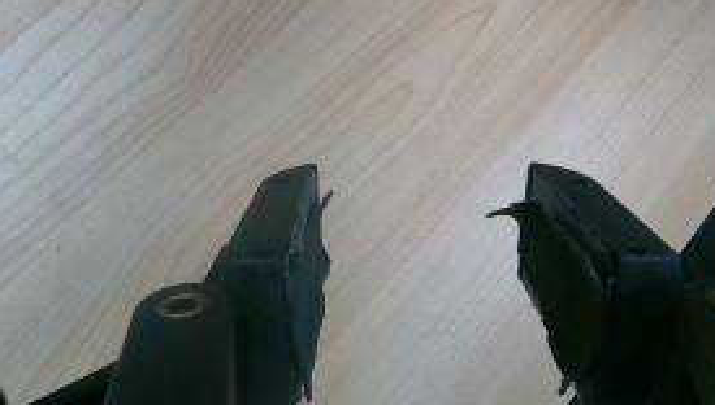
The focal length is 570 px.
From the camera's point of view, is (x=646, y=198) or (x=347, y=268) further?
(x=646, y=198)

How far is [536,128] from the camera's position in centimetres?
21.8

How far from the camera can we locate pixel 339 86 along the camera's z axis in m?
0.21

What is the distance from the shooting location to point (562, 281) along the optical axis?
0.09 m

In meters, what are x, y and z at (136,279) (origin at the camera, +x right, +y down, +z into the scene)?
(-0.072, 0.025, 0.186)

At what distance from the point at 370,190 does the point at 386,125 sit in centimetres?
2.5

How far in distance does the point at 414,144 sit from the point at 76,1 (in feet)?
0.41

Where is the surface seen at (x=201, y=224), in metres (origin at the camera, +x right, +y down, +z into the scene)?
(-0.052, 0.008, 0.192)

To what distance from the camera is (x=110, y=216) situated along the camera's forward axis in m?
0.19

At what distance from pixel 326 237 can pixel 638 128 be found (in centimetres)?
13.6

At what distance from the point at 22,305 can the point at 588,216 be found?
0.17 metres

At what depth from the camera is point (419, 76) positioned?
212 millimetres

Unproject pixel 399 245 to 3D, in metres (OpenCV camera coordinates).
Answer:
(0.015, 0.016, 0.203)

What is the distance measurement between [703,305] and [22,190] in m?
0.19

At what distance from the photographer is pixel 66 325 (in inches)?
7.13

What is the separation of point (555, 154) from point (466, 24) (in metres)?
0.06

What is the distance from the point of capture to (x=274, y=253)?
81 mm

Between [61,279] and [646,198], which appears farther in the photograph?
[646,198]

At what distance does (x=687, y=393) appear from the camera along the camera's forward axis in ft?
0.23

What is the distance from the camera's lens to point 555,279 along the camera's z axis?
92 mm
